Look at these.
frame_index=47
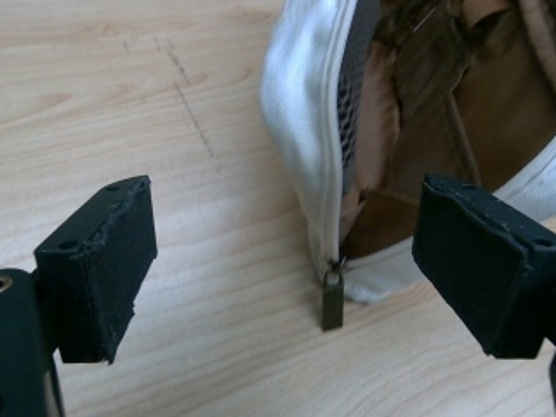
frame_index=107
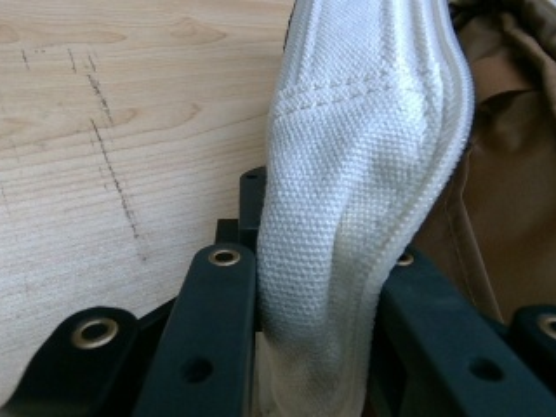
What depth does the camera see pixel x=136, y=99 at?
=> 186 mm
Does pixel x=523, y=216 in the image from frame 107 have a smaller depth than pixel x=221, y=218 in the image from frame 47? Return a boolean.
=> true
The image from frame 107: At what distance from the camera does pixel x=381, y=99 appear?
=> 80 mm
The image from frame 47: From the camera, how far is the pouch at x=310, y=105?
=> 114 mm
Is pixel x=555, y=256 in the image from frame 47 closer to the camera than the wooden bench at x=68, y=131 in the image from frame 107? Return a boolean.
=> true
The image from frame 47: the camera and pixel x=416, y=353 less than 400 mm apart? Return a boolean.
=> true
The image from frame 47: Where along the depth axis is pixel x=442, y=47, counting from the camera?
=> 214 mm
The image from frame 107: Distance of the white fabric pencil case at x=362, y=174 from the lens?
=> 79 mm
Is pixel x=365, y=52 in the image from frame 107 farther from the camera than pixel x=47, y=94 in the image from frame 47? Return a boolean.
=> false
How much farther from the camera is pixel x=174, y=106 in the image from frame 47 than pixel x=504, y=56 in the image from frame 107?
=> 64 mm
